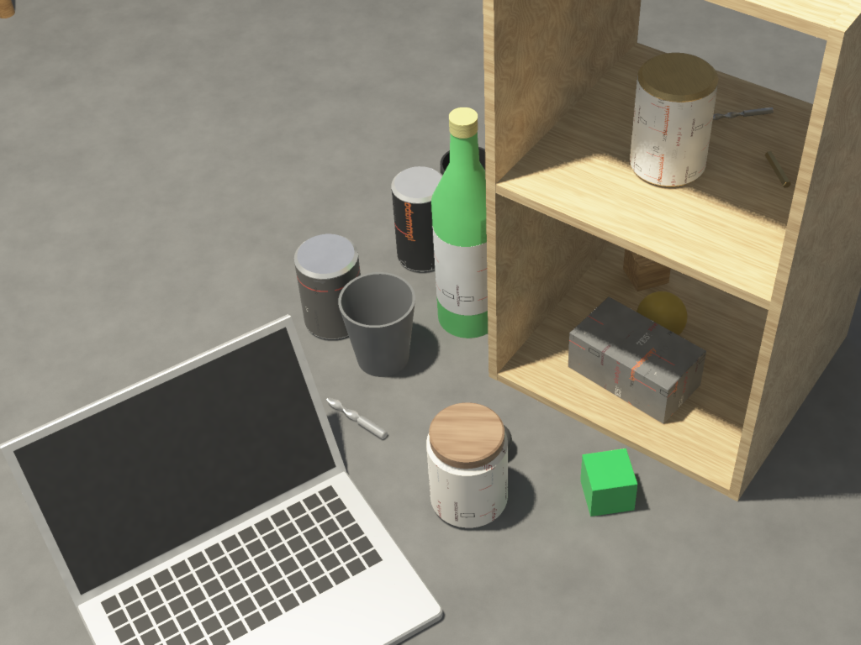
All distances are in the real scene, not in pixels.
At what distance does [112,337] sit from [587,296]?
1.888 feet

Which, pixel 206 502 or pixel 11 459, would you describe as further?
pixel 206 502

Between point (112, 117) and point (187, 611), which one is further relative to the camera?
point (112, 117)

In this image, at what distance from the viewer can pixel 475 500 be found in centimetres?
130.0

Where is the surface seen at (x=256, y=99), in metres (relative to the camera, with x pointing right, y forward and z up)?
(-0.252, 1.861, 0.324)

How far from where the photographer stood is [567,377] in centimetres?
146.2

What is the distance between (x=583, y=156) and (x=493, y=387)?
0.315 metres

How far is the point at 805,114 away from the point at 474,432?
47.0 centimetres

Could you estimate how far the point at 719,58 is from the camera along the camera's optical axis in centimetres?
188.0

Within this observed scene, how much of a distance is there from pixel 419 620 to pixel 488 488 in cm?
14.7

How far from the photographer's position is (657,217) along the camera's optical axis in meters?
1.218

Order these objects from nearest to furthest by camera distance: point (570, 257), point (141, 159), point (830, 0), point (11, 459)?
1. point (830, 0)
2. point (11, 459)
3. point (570, 257)
4. point (141, 159)

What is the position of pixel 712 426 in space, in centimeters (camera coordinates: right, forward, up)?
(30.9, 140.5, -11.4)

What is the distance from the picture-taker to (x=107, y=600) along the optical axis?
1287 mm

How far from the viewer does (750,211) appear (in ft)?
3.998

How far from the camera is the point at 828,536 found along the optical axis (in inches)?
51.83

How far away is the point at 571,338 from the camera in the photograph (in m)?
1.434
